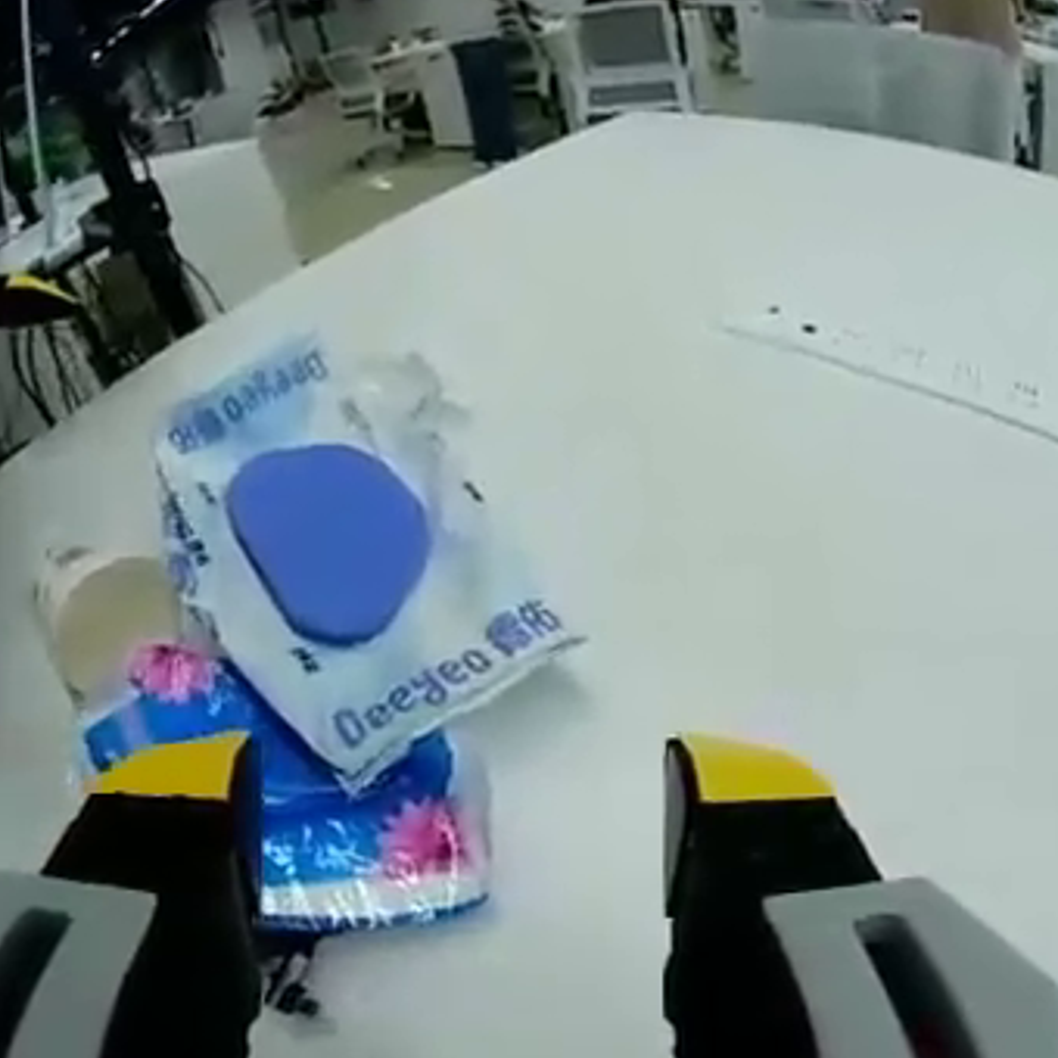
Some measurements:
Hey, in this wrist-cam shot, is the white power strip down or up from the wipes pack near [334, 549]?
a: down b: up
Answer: b
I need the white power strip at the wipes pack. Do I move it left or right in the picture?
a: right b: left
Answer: b
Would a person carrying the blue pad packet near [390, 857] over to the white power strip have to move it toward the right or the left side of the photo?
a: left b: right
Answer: b
